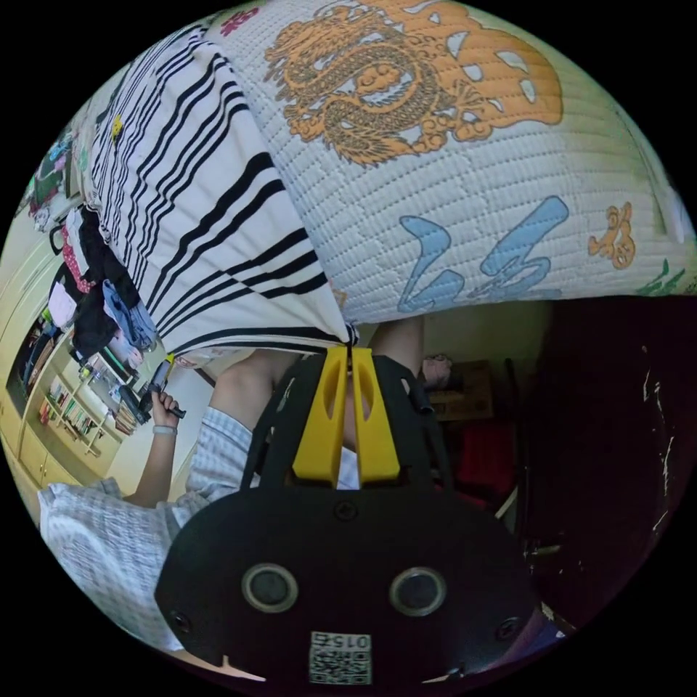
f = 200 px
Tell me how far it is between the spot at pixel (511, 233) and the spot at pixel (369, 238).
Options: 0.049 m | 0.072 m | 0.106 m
0.106 m

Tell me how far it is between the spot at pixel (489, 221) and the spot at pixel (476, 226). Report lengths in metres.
0.010 m

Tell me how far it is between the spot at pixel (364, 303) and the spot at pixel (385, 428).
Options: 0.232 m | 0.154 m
0.154 m

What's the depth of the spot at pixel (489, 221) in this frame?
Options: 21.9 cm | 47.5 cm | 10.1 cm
10.1 cm

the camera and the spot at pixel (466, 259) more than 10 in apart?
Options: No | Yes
No

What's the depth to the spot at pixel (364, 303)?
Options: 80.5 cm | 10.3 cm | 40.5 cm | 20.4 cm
20.4 cm

